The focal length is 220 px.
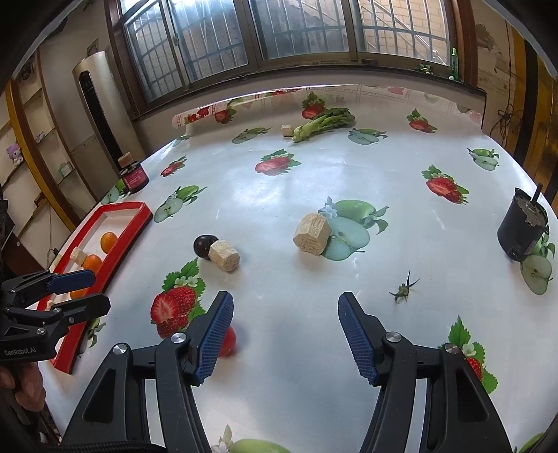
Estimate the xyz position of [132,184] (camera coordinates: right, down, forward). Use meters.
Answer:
(-0.343, -0.125, 0.384)

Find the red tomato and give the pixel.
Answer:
(228,343)

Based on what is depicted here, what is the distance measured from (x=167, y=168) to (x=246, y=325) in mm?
443

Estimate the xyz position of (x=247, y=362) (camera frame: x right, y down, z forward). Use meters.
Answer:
(-0.028, 0.094, 0.144)

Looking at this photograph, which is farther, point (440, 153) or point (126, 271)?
point (440, 153)

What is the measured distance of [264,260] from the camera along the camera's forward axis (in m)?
0.21

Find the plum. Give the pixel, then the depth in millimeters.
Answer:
(204,245), 205 millimeters

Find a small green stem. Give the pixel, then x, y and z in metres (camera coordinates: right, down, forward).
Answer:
(404,287), at (0.103, 0.040, 0.161)

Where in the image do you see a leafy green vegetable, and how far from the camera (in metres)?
(321, 122), 0.386 metres

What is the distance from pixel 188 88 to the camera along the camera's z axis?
1.28 meters

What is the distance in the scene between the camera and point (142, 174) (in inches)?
15.57

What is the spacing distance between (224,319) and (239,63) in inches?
67.09

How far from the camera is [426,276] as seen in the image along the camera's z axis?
0.531ft

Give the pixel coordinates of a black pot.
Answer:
[523, 229]

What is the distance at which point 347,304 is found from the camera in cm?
10.2

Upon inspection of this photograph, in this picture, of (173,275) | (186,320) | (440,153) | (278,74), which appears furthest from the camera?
(278,74)

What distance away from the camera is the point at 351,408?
108mm

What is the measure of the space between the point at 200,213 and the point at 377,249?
23.0cm

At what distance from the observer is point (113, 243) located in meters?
0.25

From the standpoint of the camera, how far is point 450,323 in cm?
12.8

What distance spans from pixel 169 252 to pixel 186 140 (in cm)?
47.8

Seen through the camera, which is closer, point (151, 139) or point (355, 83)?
point (355, 83)
